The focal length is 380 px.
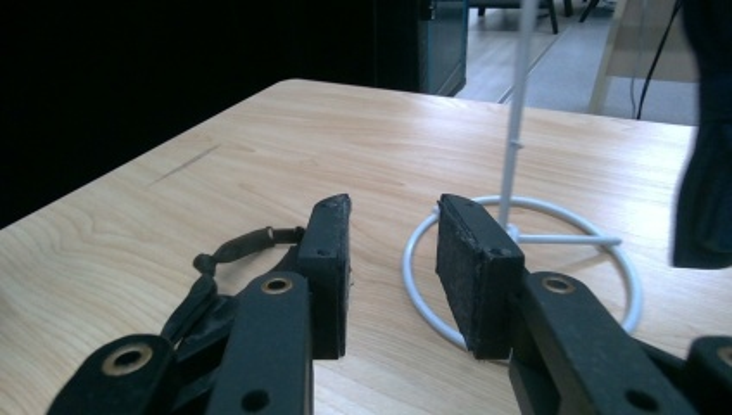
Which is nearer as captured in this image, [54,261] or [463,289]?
[463,289]

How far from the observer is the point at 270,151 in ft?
1.303

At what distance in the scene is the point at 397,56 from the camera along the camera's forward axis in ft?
4.322

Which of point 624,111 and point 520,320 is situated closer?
point 520,320

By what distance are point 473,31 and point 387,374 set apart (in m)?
3.253

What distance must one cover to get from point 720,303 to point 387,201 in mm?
210

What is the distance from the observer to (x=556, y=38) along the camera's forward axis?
258.6 centimetres

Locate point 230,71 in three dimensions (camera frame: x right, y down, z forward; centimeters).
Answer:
(-44.4, -44.6, 123.3)

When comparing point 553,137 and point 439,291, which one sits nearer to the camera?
point 439,291

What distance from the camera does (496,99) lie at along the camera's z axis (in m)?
1.935

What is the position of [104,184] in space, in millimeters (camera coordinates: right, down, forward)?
(-268, -24, 383)

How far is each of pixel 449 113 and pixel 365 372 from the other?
31.1 centimetres

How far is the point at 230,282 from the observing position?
255mm

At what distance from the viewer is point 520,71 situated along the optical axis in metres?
0.164

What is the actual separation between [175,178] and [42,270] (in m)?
0.130

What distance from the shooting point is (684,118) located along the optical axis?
1.532m

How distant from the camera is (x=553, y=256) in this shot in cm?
24.0
